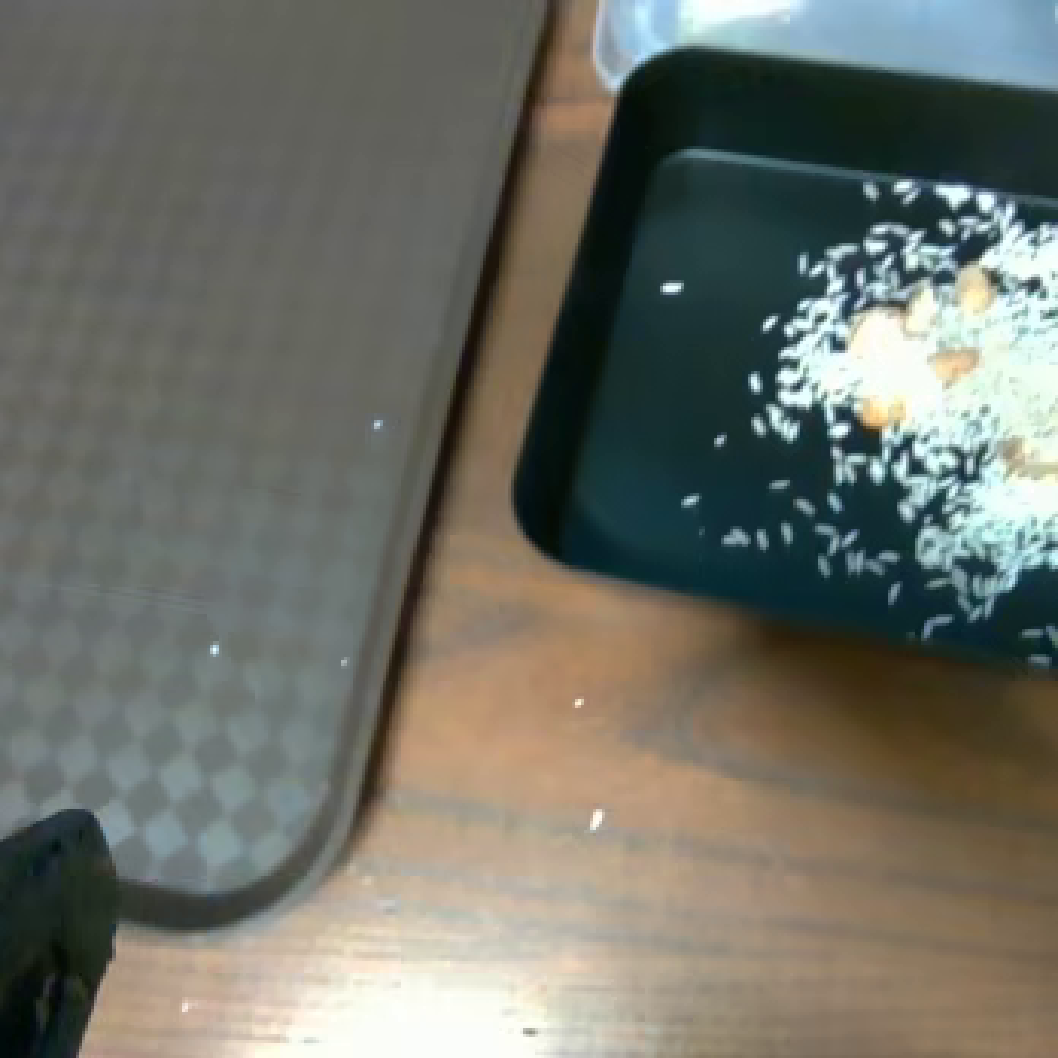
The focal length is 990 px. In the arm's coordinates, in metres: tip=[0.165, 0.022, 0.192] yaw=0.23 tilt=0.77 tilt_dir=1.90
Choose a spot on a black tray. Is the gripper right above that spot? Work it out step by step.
Black tray: pixel (755, 138)
Where the gripper would land: (655, 891)
Offset right in the image ≈ 0.040 m
Offset up in the image ≈ 0.253 m
Image right, in the arm's axes = (cos(yaw), sin(yaw)) = (cos(0.23), sin(0.23)) = (0.974, 0.228)
Image up, in the arm's axes = (-sin(yaw), cos(yaw)) = (-0.228, 0.974)
Move = offset right * image right + offset up * image up = 0.040 * (0.974, 0.228) + 0.253 * (-0.228, 0.974) = (-0.019, 0.256) m
New position = tip + move = (0.165, 0.022) + (-0.019, 0.256) = (0.146, 0.278) m
Length of the move = sqrt((-0.019)^2 + 0.256^2) = 0.257 m
Lined up (within 0.02 m)? 0.257 >= 0.02, so no
